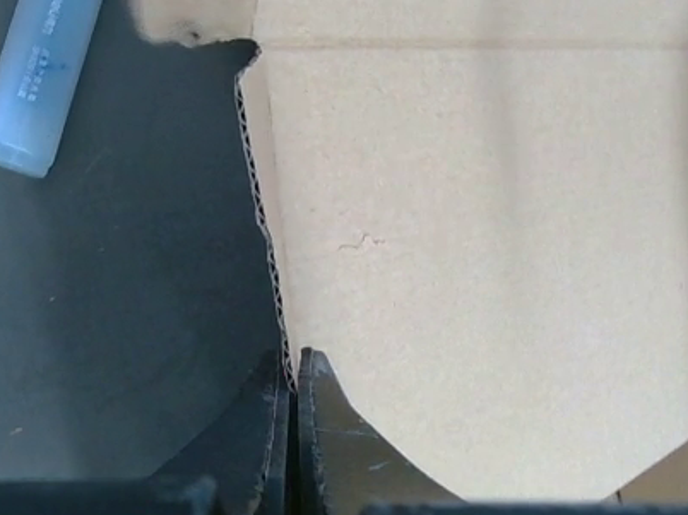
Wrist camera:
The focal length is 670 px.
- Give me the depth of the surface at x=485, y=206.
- 22.5 centimeters
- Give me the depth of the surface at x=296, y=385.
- 12.1 centimeters
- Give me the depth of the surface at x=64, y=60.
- 20.5 centimeters
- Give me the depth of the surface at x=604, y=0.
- 24.7 centimeters
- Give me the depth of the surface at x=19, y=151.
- 19.7 centimeters
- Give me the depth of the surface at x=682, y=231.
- 30.4 centimeters
